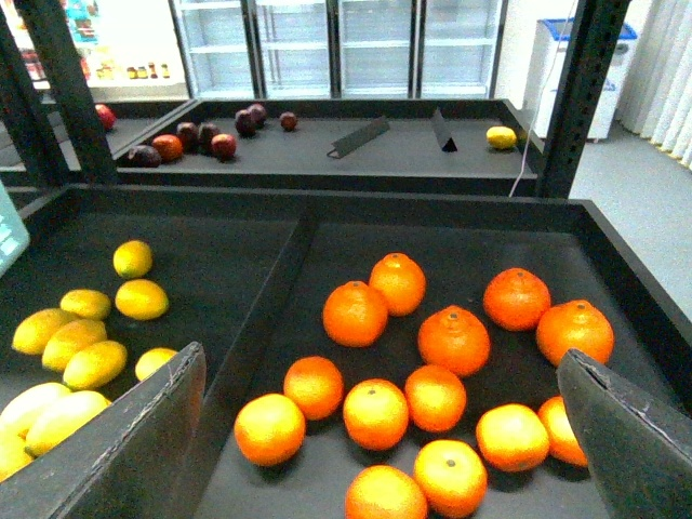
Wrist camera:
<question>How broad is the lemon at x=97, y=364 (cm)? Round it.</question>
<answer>6cm.</answer>
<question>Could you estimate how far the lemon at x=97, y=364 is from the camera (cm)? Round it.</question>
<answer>57cm.</answer>
